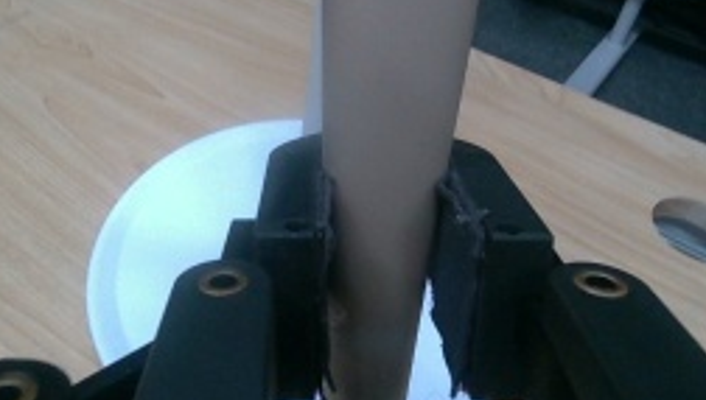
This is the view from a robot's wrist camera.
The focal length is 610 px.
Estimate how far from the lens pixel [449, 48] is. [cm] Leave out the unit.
7.6
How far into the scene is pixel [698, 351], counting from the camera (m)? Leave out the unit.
0.063
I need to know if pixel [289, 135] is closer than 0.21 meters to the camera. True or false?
False.
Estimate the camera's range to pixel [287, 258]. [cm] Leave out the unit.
7.7
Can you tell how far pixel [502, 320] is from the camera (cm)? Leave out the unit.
8.1
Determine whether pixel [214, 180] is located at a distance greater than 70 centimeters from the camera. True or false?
False.
